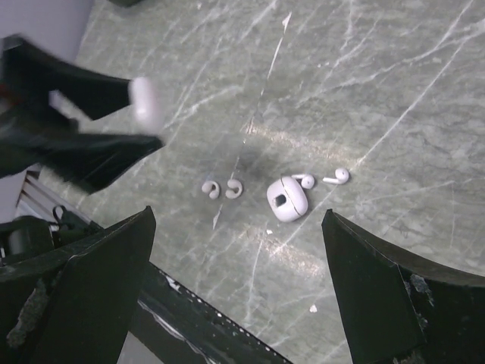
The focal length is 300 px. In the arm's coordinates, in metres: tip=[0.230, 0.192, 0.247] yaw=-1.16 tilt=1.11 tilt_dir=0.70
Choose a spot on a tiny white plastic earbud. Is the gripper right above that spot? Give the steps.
Tiny white plastic earbud: at (342, 174)
Where the gripper would land: (346, 224)
Offset right in the picture ≈ 0.002 m
Offset up in the picture ≈ 0.056 m
Picture right, in the arm's axes = (cos(yaw), sin(yaw)) = (cos(-1.16), sin(-1.16)) = (0.399, -0.917)
Picture up, in the arm's axes = (-sin(yaw), cos(yaw)) = (0.917, 0.399)
Move = offset right × picture right + offset up × picture up = 0.002 × (0.399, -0.917) + 0.056 × (0.917, 0.399) = (0.052, 0.021) m
New position = tip + move = (0.230, 0.192) + (0.052, 0.021) = (0.282, 0.213) m
Distance to move = √(0.052² + 0.021²) = 0.056 m
Lined up (within 0.02 m)? 0.056 ≥ 0.02, so no
